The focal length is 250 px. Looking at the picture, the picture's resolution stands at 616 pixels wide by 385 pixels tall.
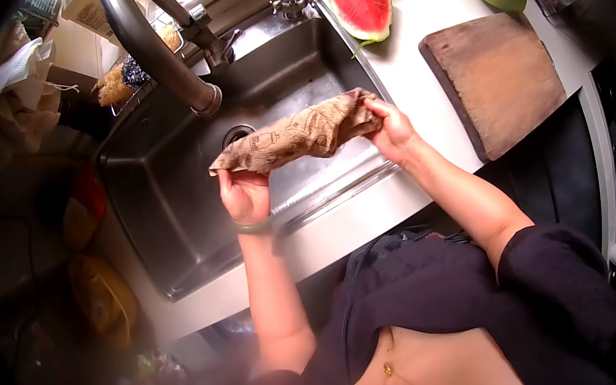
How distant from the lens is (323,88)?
2.082 ft

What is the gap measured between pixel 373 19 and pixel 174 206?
71.6cm

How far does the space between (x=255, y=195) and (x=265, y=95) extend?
0.425 m

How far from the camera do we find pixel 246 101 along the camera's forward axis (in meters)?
0.666

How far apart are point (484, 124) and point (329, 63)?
41.3cm

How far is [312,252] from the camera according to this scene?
17.53 inches

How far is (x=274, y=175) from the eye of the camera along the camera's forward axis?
675 millimetres

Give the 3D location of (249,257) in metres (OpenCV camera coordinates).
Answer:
(-0.092, 0.098, 0.361)

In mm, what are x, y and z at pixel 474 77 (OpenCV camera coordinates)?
(316, -232, 360)

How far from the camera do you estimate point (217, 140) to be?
2.226ft

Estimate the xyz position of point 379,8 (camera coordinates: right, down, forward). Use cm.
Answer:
(11.6, -33.8, 34.0)

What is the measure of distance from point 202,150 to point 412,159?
58.5 centimetres

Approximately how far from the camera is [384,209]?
448 mm

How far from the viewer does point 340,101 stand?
33.1 cm

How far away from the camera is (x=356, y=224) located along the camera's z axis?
451 mm

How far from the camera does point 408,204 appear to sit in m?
0.440

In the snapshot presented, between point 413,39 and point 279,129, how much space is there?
0.335m

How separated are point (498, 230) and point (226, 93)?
679 millimetres
